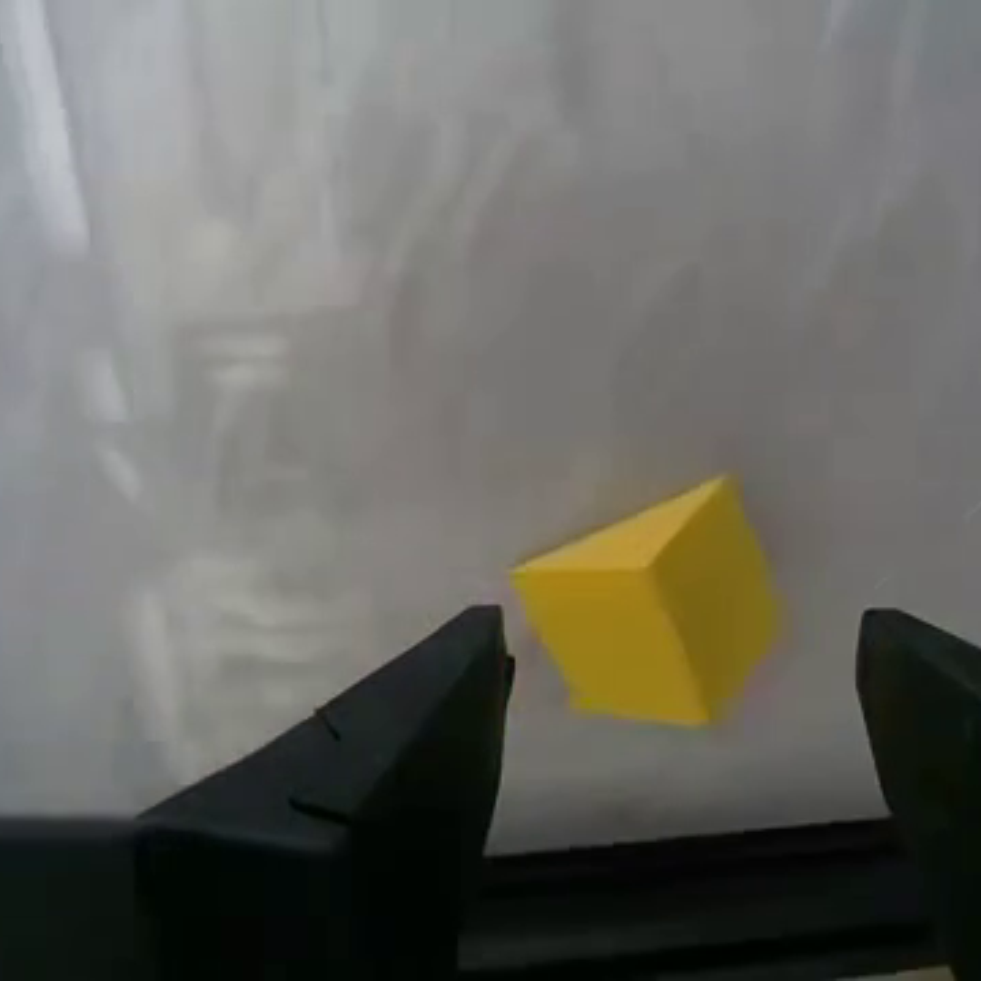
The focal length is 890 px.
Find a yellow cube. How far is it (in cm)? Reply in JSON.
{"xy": [652, 609], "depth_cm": 13.2}
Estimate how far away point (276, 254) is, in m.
0.13
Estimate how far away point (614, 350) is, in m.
0.14
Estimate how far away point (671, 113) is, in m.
0.13
